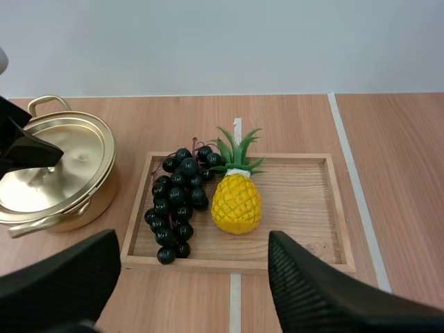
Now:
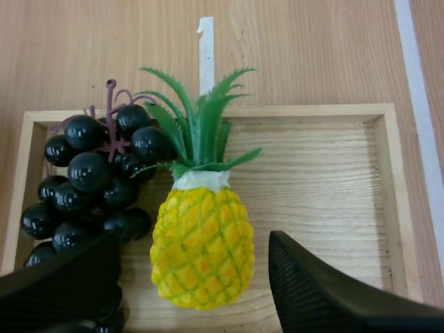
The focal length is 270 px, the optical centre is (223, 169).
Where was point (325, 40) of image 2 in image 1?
[298, 129]
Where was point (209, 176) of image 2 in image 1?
[241, 171]
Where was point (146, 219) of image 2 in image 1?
[206, 199]
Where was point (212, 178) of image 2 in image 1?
[243, 172]
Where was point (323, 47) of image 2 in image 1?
[297, 132]
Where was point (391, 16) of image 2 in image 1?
[331, 120]
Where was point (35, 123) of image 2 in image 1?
[152, 156]
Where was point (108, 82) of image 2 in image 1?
[194, 138]
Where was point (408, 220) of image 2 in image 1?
[340, 203]
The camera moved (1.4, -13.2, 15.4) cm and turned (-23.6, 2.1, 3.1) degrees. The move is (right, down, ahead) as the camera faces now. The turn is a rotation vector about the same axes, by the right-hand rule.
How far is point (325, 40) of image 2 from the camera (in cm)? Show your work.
Match in image 1: (298, 129)
Lens distortion: small
Without the rotation = (298, 129) rotated by (23.6, -2.1, -3.1) degrees = (293, -3)
Shift in y = -3 - 40 = -43 px
Pixels from centre = -3 - 169 = -172 px
Depth = (focal length * move down - pixels from centre * move ahead) / shift = (270 * (-13.2) - (-172) * 15.4) / (-43) = (-3564 - (-2648.8)) / (-43) = -915.2 / (-43) = 21.3 cm
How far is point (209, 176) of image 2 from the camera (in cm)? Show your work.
Match in image 1: (241, 171)
Lens distortion: small
Without the rotation = (241, 171) rotated by (23.6, -2.1, -3.1) degrees = (229, 53)
Shift in y = 53 - 176 = -123 px
Pixels from centre = 53 - 169 = -116 px
Depth = (focal length * move down - pixels from centre * move ahead) / shift = (270 * (-13.2) - (-116) * 15.4) / (-123) = (-3564 - (-1786.4)) / (-123) = -1777.6 / (-123) = 14.5 cm
